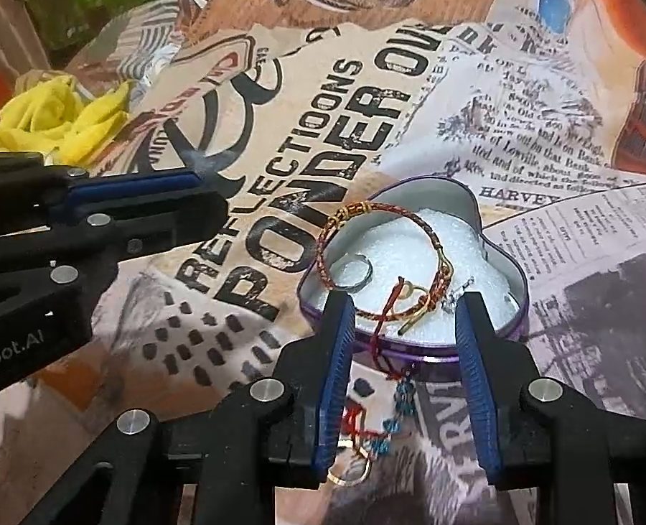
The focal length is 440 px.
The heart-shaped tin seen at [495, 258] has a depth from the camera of 19.4 cm.
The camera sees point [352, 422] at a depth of 18.7 cm.
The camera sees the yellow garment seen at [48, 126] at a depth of 57.2 cm.
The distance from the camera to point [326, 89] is 31.7 cm.
